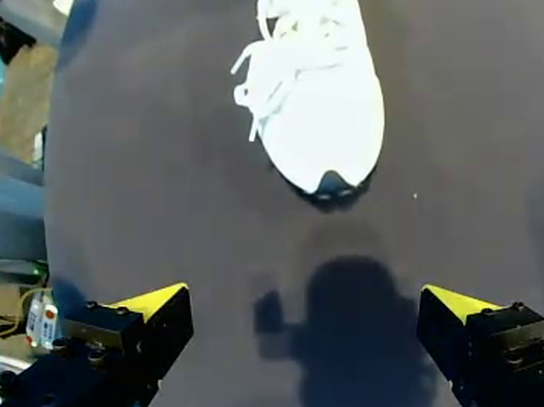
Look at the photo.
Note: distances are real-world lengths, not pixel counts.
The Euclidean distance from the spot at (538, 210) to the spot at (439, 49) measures 7 inches.
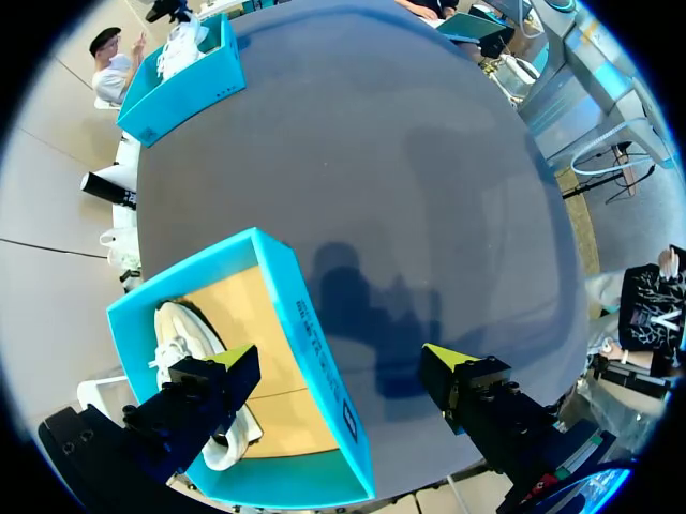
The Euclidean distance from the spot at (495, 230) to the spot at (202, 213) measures 21 inches.
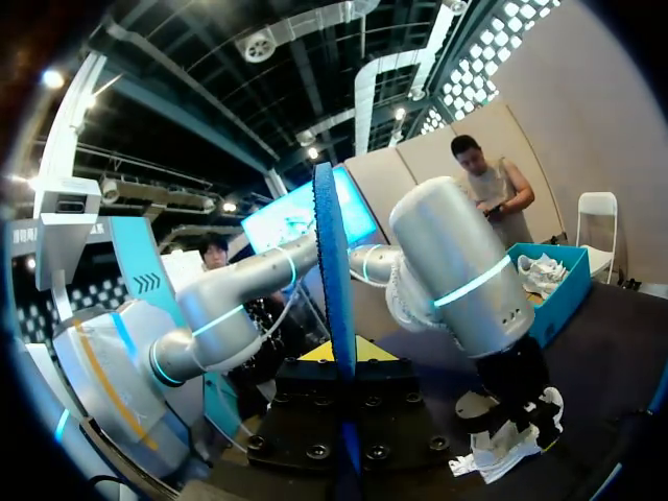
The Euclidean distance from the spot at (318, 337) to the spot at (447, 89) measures 228 inches.
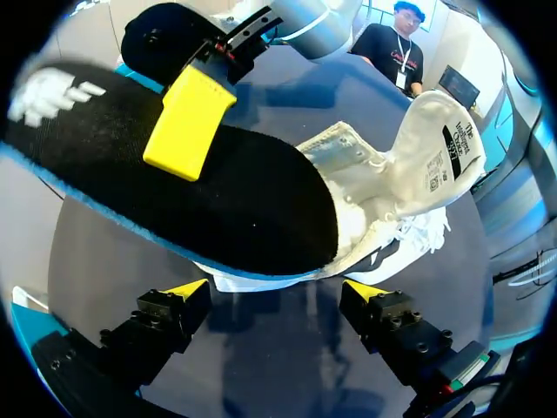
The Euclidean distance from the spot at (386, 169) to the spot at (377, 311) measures 4 inches.
